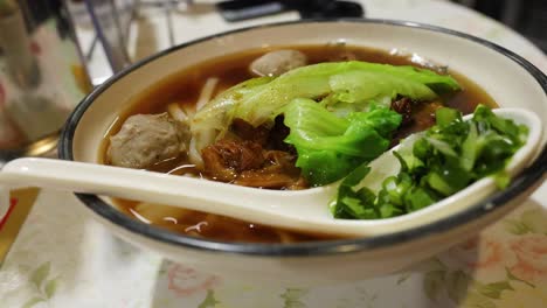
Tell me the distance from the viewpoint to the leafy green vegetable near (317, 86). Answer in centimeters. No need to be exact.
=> 34 cm.
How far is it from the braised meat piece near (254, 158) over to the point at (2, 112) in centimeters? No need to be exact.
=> 18 cm.
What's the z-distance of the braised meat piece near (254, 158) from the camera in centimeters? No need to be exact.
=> 32 cm.
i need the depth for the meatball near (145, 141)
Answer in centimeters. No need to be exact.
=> 32 cm.
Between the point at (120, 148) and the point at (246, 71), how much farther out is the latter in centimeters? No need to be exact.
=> 7 cm.
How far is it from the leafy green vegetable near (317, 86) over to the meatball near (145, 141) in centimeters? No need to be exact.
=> 8 cm.
